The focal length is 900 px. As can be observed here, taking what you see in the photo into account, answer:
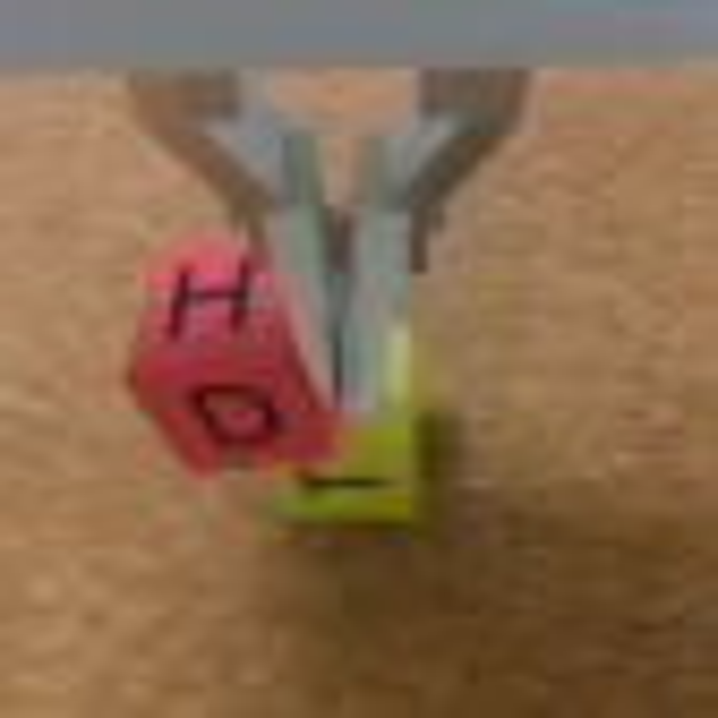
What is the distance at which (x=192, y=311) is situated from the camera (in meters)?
0.179

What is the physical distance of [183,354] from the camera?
0.566 feet

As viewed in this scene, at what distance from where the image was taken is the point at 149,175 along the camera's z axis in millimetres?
318

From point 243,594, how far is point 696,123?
0.720 feet

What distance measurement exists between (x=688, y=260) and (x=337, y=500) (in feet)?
0.435

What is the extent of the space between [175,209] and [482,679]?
18.5 cm

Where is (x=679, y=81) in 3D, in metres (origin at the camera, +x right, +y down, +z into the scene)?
(0.112, -0.101, 0.327)

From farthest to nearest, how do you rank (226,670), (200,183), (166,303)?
(200,183) → (226,670) → (166,303)

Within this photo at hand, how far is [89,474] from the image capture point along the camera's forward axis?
0.239 metres

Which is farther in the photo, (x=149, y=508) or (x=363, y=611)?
(x=149, y=508)

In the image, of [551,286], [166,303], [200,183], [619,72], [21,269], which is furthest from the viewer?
[619,72]

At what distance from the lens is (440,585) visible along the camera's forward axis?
211mm

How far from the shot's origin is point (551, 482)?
0.226 meters

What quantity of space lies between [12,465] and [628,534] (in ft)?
0.526

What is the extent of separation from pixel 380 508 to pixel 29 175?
0.191m

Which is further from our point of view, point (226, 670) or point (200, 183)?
point (200, 183)

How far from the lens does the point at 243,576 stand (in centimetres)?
21.7

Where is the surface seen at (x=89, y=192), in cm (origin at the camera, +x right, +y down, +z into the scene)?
(-9.7, -5.9, 31.4)

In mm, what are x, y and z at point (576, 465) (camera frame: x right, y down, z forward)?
(53, 27, 229)

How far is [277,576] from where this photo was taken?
0.216 m

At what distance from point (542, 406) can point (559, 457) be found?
1.7cm

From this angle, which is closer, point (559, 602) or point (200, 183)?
point (559, 602)

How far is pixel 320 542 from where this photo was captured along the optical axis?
8.70 inches
